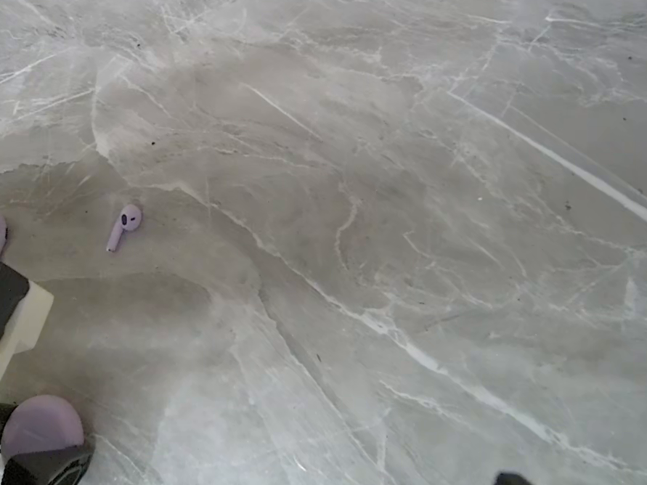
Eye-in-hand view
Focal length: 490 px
**Question:** Check: the spot at pixel (433, 389) nearer than 21 centimetres to camera?
(A) Yes (B) No
**Answer:** B

**Question:** What is the depth value of the spot at pixel (47, 403)?
(A) 52.6 centimetres (B) 26.9 centimetres
**Answer:** B

**Question:** Between the spot at pixel (193, 406) and the spot at pixel (88, 242), what's the distance?
(A) 2.7 centimetres (B) 7.4 centimetres (C) 12.2 centimetres (D) 4.5 centimetres
**Answer:** C

**Question:** Tell me the distance from the camera to the spot at pixel (88, 242).
(A) 196.8 centimetres (B) 105.6 centimetres (C) 56.6 centimetres (D) 30.4 centimetres
**Answer:** D

**Question:** whats closer to the camera the spot at pixel (600, 255) or the spot at pixel (125, 65)
(A) the spot at pixel (125, 65) (B) the spot at pixel (600, 255)
**Answer:** B

